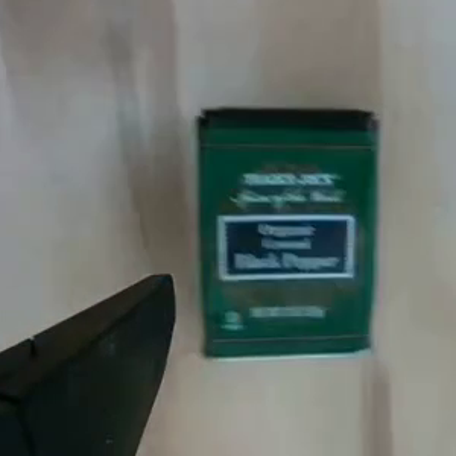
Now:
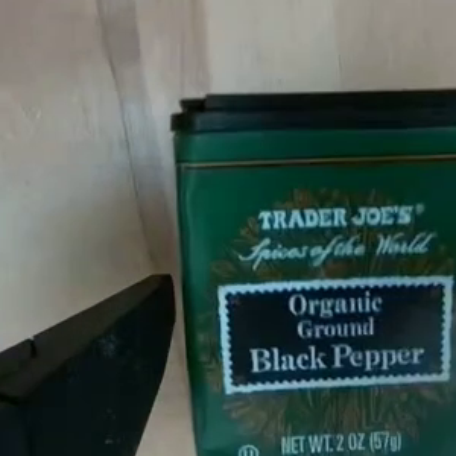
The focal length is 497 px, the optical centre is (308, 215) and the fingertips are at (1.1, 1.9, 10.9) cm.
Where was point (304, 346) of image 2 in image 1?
[267, 253]
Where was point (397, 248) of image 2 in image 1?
[323, 198]
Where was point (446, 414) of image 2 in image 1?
[348, 297]
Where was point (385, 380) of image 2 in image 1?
[314, 275]
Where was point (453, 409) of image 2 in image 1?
[353, 294]
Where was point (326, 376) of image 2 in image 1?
[280, 272]
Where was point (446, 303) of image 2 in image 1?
[349, 231]
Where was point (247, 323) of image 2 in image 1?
[234, 238]
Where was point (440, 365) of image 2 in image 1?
[344, 267]
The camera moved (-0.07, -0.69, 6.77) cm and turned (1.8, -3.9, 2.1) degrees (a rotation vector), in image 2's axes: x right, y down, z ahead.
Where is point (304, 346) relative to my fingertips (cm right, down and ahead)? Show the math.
In image 1: (267, 253)
Lens distortion: small
Corrected for the turn = (267, 253) rotated by (-1.8, 3.9, -2.1) degrees = (303, 269)
Shift in y = 269 − 346 = -77 px
Pixels from centre = 269 − 215 = 54 px
Depth = (focal length × move down − pixels from centre × move ahead) ÷ shift = (497 × (-0.69) − 54 × 6.77) ÷ (-77) = (-342.93 − 365.58) ÷ (-77) = -708.51 ÷ (-77) = 9.2 cm
Right of the camera = (x − centre x) × depth ÷ focal length = (304 − 308) × 9.2 ÷ 497 = -0.1 cm
Down from the camera = (y − centre y) × depth ÷ focal length = (346 − 215) × 9.2 ÷ 497 = 2.4 cm
From the fingertips = (right, down, depth) − fingertips = (-0.1, 2.4, 9.2) − (1.1, 1.9, 10.9) = (-1.2, 0.5, -1.7) cm
Would closing now pinch that exact spot? yes
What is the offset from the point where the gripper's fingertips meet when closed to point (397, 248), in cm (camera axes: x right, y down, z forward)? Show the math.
In image 1: (323, 198)
Lens distortion: small
Corrected for the turn = (323, 198) rotated by (-1.8, 3.9, -2.1) degrees = (357, 212)
Shift in x = 357 − 397 = -40 px
Pixels from centre = 357 − 308 = 49 px
Depth = (focal length × move right − pixels from centre × move ahead) ÷ shift = (497 × (-0.07) − 49 × 6.77) ÷ (-40) = (-34.79 − 331.73) ÷ (-40) = -366.52 ÷ (-40) = 9.2 cm
Right of the camera = (x − centre x) × depth ÷ focal length = (397 − 308) × 9.2 ÷ 497 = 1.6 cm
Down from the camera = (y − centre y) × depth ÷ focal length = (248 − 215) × 9.2 ÷ 497 = 0.6 cm
From the fingertips = (right, down, depth) − fingertips = (1.6, 0.6, 9.2) − (1.1, 1.9, 10.9) = (0.5, -1.3, -1.7) cm
Would closing now pinch that exact spot? maybe
